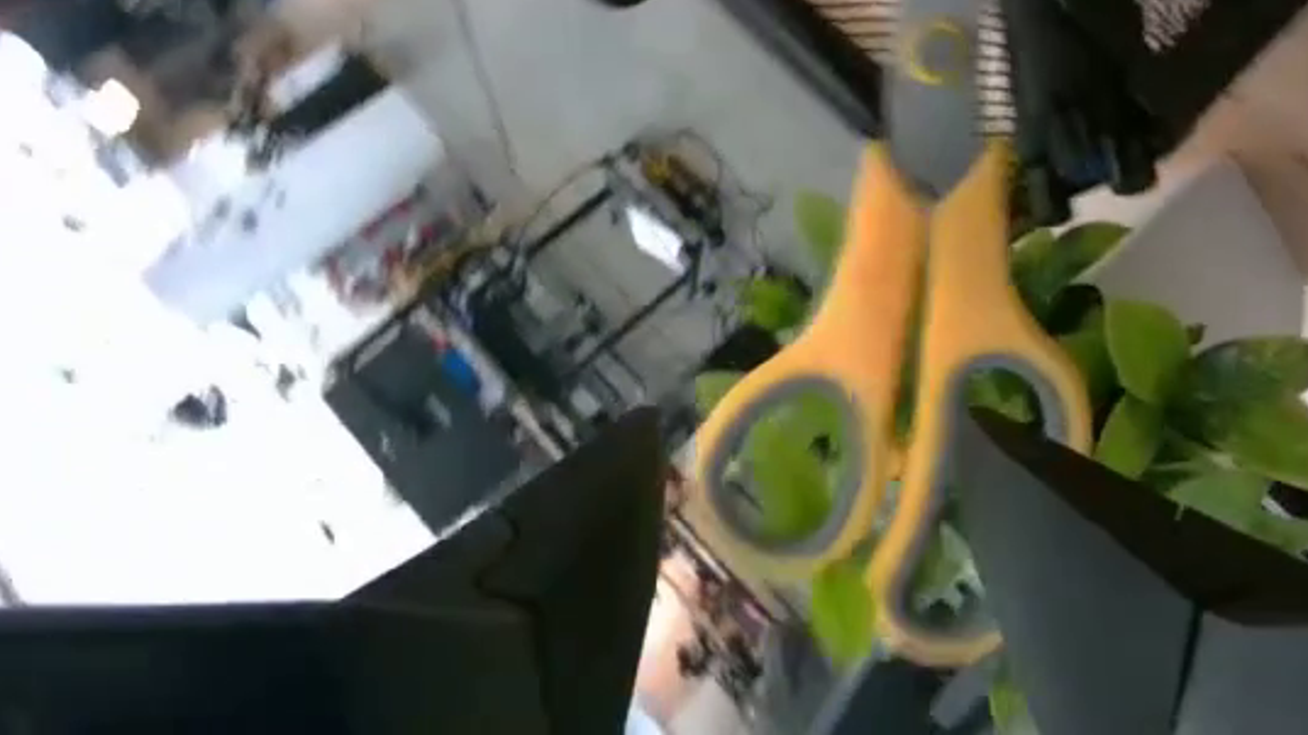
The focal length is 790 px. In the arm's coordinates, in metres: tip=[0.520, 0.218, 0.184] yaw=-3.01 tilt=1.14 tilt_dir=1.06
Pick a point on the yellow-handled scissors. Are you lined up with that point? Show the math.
Yellow-handled scissors: pixel (948, 208)
Spot straight below the gripper: (1148, 181)
Gap right in the image: about -0.022 m
Gap up in the image: about -0.020 m
Image right, in the arm's axes = (cos(yaw), sin(yaw)) = (cos(-3.01), sin(-3.01)) = (-0.991, -0.131)
Image up, in the arm's axes = (-sin(yaw), cos(yaw)) = (0.131, -0.991)
Move = gap right * image right + gap up * image up = -0.022 * (-0.991, -0.131) + (-0.020) * (0.131, -0.991) = (0.019, 0.023) m
Goal = tip + move = (0.520, 0.218) + (0.019, 0.023) = (0.539, 0.241) m
Distance to move = sqrt(0.019^2 + 0.023^2) = 0.030 m
Lined up (within 0.02 m)? 0.030 >= 0.02, so no
